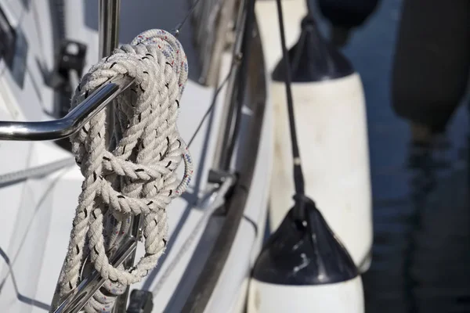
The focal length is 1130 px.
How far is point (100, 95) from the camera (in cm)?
131.0
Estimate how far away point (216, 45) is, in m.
2.198
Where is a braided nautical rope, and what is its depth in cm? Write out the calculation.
Pixel: (128, 163)
Endpoints: (93, 311), (157, 30)
Span in the image = √((157 - 93)² + (311 - 30)²) = 288 px
Real span ≈ 35.0 cm
Depth = focal length · real span / span in the image = 1130 · 35.0 / 288 = 137.3 cm
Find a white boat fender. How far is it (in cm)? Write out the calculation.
Pixel: (326, 142)
Endpoints: (305, 19), (361, 271)
Span in the image = √((361 - 305)² + (271 - 19)²) = 258 px
Real span ≈ 58.8 cm
Depth = focal length · real span / span in the image = 1130 · 58.8 / 258 = 257.5 cm
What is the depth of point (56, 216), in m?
1.701
